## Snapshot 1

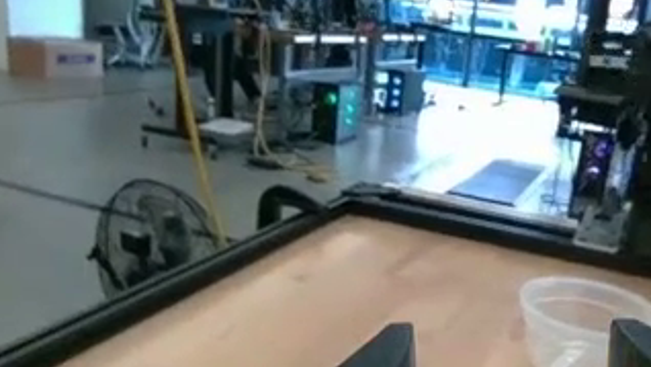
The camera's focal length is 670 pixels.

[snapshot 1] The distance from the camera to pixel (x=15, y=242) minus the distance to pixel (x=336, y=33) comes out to -6.3 feet.
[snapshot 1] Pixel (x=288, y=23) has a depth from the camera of 15.9 feet.
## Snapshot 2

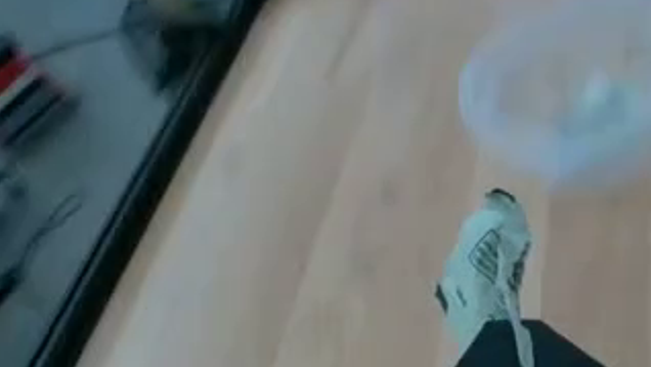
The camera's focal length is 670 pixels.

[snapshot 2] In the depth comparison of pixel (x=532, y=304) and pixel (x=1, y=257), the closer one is pixel (x=532, y=304).
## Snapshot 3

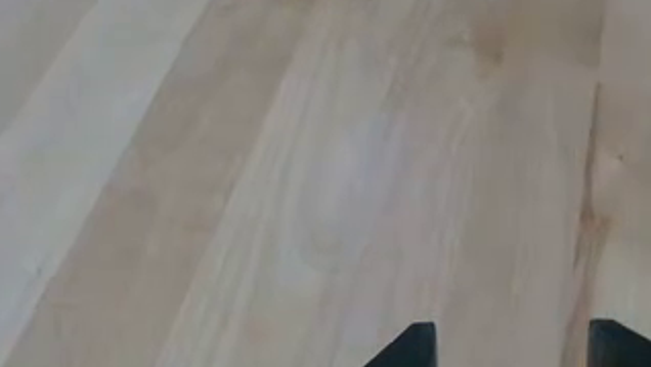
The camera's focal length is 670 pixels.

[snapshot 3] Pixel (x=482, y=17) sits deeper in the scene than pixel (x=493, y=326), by 0.3 feet.
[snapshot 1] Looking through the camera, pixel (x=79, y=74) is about 19.8 feet away.
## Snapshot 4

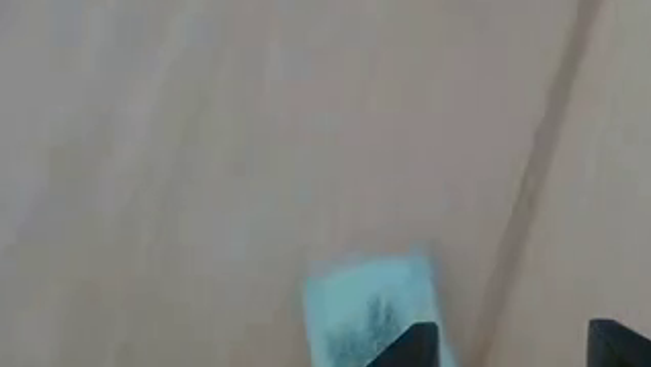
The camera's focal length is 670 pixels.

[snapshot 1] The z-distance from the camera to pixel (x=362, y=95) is 17.7 feet.
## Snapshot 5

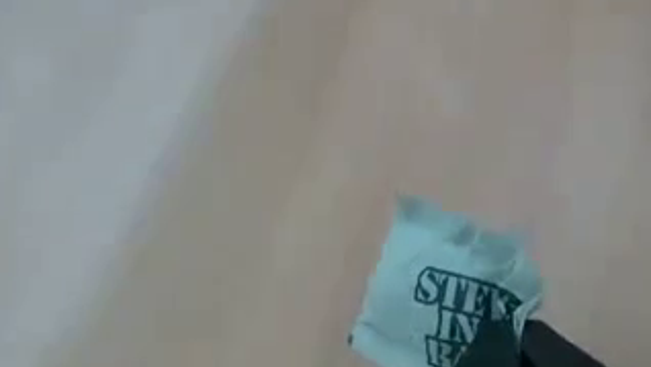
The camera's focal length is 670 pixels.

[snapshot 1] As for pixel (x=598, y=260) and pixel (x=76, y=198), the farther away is pixel (x=76, y=198).
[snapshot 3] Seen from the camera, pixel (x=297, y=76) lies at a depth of 1.0 feet.
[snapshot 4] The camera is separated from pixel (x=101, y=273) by 0.6 feet.
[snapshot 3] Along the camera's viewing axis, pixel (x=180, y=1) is 1.1 feet out.
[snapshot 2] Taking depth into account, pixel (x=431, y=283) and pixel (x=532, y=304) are 0.2 feet apart.
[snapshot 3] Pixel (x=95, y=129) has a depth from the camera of 1.0 feet.
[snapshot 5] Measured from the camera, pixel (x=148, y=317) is 0.6 feet away.
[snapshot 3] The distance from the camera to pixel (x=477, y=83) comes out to 1.0 feet.
